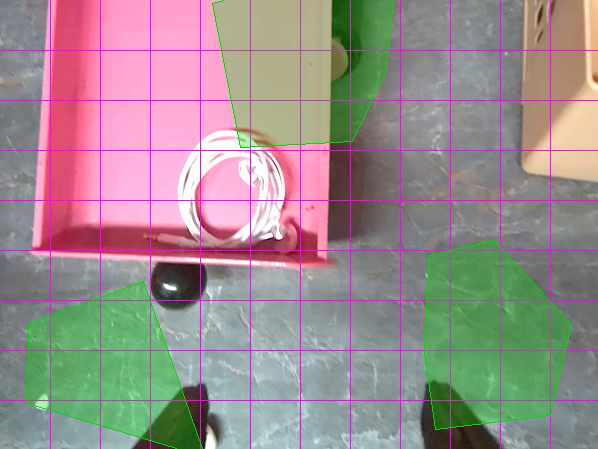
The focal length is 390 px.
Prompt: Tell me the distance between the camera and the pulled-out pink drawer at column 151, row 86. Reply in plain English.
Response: Roughly 25.0 cm.

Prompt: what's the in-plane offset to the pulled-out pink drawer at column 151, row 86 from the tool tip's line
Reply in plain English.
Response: Move the gripper 10.2 cm left and 2.8 cm up.

